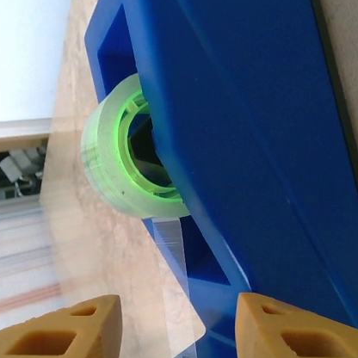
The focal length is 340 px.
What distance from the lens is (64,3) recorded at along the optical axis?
1.498 feet

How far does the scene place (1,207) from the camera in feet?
2.97

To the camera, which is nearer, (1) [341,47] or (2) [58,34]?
(1) [341,47]

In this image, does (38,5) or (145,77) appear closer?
(145,77)

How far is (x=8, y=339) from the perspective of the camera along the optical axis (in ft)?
0.22

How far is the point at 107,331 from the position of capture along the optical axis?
0.08 m

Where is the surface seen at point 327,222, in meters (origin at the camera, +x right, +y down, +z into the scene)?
(0.044, 0.013, 0.100)

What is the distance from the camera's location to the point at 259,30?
0.10 metres

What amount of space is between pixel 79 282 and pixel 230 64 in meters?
0.59

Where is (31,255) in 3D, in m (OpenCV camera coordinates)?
(-0.397, 0.205, 0.904)

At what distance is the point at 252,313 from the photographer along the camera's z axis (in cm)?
7.8

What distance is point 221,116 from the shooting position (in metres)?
0.09

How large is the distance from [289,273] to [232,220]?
2.3 centimetres

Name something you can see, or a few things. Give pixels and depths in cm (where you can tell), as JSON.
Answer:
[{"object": "clear tape strip", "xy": [173, 244]}, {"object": "green tape roll", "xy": [115, 150], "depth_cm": 9.4}]

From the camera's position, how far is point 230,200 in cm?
9.0

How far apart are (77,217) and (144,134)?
1.534ft

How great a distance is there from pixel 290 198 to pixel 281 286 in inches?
0.97
